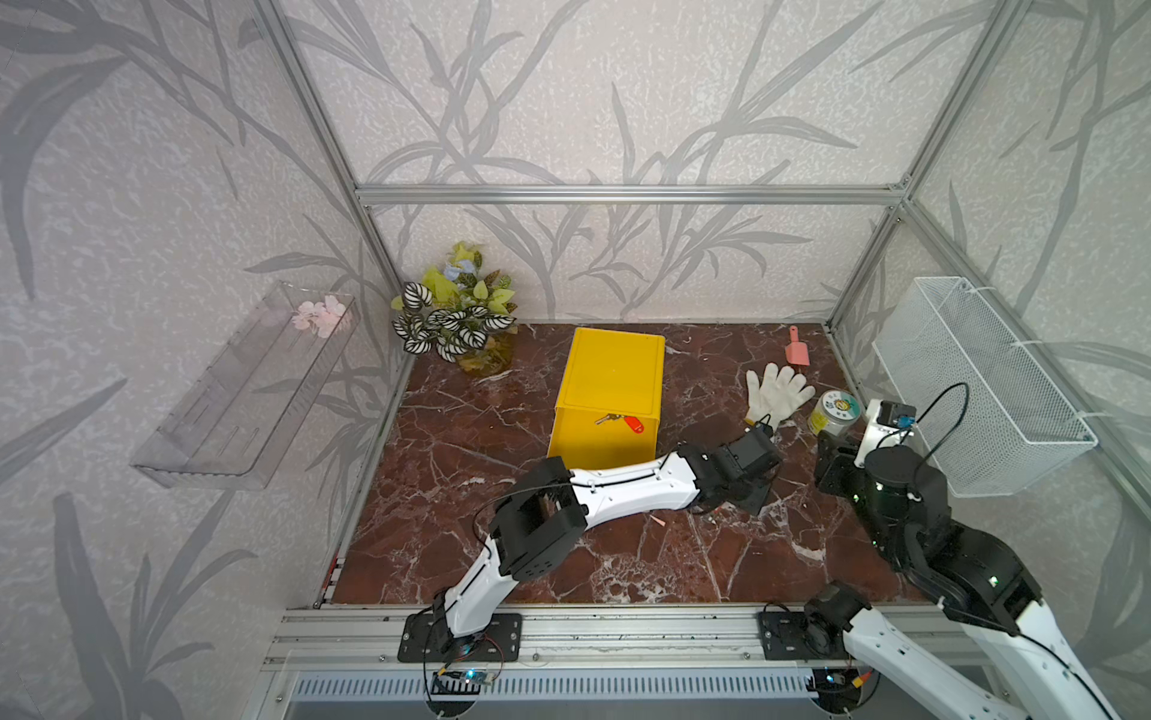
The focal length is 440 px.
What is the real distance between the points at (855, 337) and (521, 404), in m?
0.908
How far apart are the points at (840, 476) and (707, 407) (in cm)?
49.1
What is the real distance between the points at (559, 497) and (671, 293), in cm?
79.4
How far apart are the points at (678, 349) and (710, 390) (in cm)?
15.2
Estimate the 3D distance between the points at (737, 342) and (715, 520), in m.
0.500
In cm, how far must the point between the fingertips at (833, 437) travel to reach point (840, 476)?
10.4
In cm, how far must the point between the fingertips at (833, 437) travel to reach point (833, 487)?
10.6
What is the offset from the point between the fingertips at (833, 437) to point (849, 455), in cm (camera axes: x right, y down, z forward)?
-3.2, 0.6, -10.1
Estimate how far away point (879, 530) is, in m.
0.492
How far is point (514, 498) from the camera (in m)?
0.528
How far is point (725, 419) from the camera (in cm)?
103.5
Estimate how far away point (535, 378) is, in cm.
111.2
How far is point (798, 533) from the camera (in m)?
0.867
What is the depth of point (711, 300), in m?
1.225
